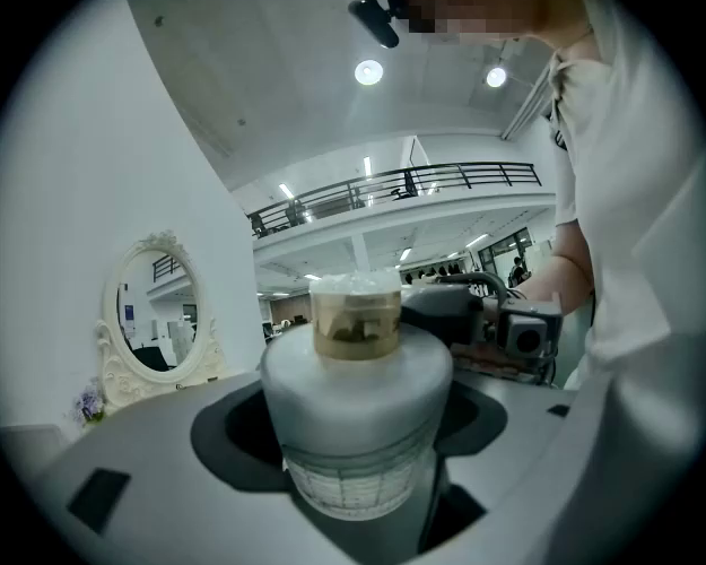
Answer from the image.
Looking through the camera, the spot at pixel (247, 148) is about 3.10 m away.
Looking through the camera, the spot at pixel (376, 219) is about 3.10 m away.
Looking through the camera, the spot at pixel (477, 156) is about 3.37 m away.
